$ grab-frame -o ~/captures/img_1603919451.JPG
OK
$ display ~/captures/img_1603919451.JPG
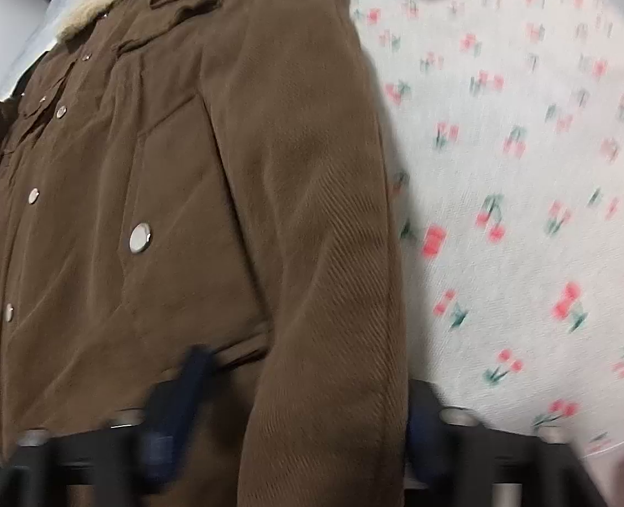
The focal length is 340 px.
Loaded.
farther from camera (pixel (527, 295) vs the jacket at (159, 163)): jacket at (159, 163)
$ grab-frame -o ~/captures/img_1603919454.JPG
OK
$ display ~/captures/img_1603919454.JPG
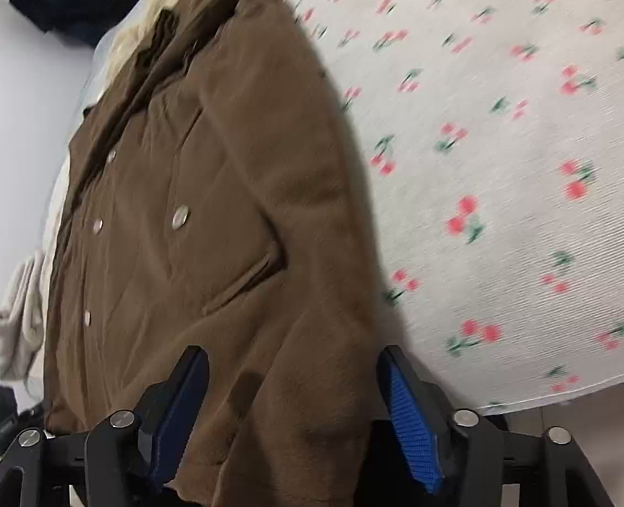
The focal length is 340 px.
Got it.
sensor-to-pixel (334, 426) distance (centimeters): 10.4
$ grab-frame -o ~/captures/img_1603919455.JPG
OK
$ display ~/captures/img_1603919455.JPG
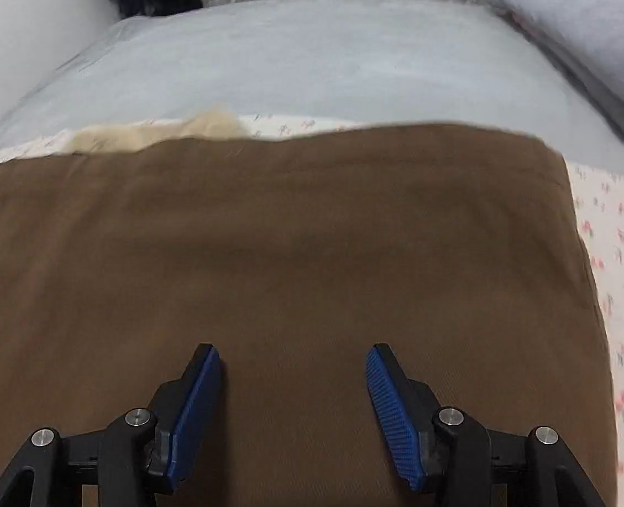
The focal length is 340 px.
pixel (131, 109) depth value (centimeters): 40.0
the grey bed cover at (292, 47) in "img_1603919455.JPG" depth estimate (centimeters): 47.6
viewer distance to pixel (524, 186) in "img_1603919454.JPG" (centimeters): 9.8
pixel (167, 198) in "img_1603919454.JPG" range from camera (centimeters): 22.8
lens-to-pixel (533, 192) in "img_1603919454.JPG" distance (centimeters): 9.6
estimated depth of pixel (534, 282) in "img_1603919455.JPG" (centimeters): 12.4
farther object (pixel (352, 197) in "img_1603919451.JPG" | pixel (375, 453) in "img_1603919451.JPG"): pixel (352, 197) in "img_1603919451.JPG"
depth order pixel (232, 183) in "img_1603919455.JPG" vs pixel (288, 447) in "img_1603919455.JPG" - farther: pixel (232, 183) in "img_1603919455.JPG"
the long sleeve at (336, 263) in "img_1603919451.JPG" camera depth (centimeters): 9.7
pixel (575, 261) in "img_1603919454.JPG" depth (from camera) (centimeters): 8.3
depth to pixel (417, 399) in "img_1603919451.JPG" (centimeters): 8.7
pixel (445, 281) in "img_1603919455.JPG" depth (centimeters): 12.8
